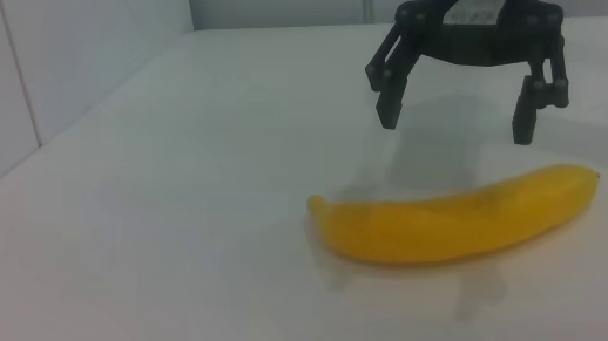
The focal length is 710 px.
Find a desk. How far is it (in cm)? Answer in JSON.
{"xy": [168, 264], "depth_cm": 46.7}
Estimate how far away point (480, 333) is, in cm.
37.0
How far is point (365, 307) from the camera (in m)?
0.40
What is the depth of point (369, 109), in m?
0.65
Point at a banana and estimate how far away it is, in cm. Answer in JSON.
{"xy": [450, 224], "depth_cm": 42.1}
